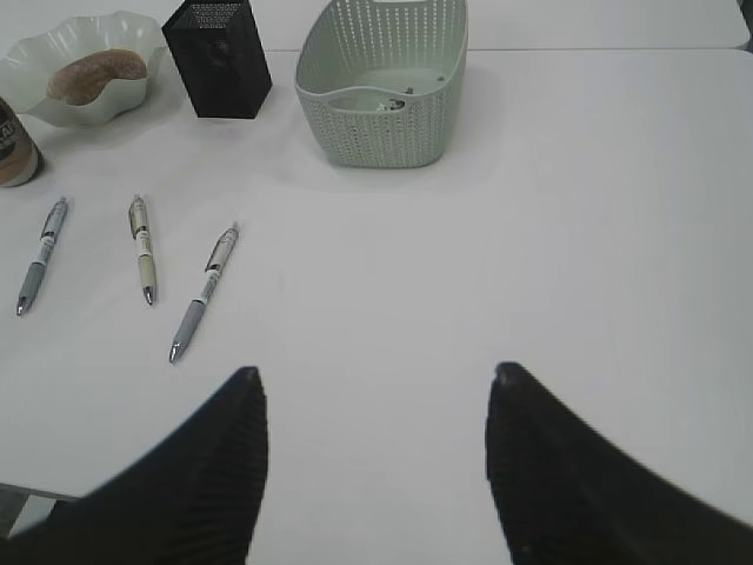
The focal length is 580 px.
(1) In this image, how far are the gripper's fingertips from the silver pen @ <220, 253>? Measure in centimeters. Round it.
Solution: 42
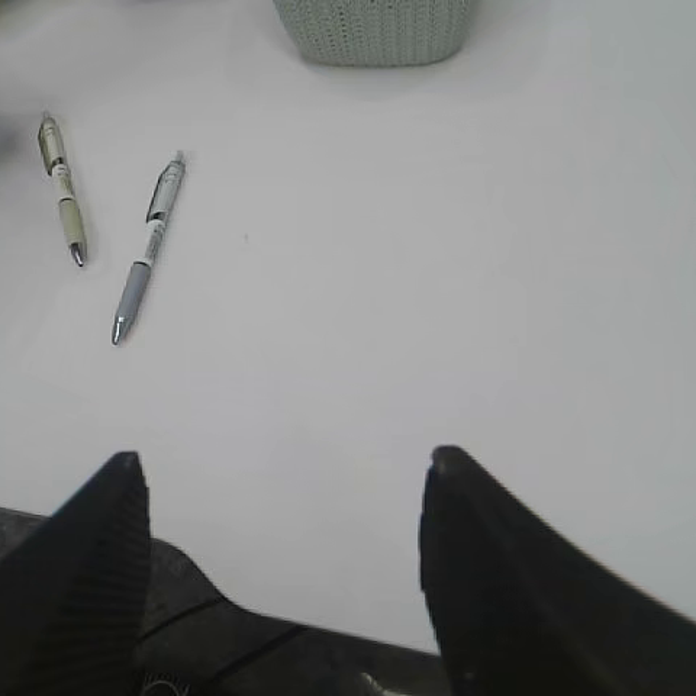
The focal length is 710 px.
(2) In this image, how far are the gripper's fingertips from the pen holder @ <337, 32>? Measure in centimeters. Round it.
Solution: 42
